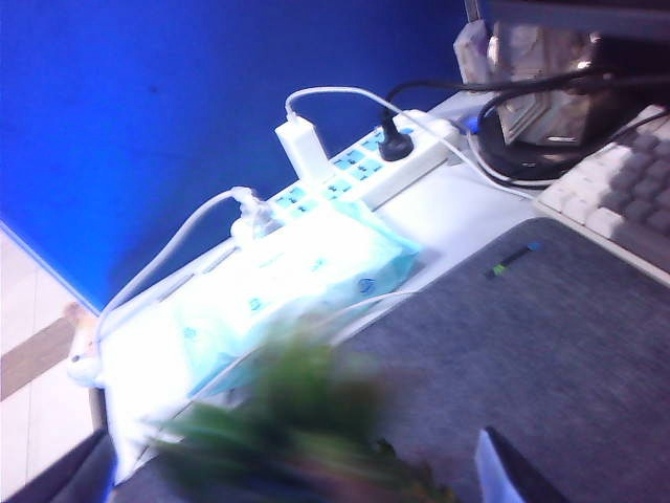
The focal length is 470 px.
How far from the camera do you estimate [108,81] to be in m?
0.464

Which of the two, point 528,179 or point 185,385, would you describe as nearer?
point 185,385

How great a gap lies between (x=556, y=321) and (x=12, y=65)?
19.56 inches

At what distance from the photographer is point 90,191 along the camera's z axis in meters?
0.502

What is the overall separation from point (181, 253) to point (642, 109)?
0.499 meters

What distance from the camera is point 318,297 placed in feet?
1.303

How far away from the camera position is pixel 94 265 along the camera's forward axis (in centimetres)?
54.0

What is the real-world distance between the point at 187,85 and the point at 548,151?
1.194 feet

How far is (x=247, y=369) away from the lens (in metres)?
0.386

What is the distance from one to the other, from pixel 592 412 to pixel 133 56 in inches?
19.03

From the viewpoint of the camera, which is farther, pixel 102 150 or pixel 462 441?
pixel 102 150

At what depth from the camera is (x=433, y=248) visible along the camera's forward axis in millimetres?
452

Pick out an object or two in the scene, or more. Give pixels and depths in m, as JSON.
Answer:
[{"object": "wipes pack", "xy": [293, 278], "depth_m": 0.418}]

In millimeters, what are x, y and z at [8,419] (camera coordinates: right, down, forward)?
(-1117, 571, 1599)

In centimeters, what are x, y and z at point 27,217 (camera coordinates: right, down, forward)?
(-31.9, -3.3, 48.7)

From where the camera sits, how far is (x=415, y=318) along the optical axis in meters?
0.372

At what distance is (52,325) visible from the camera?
190.0 centimetres

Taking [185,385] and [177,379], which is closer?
[185,385]
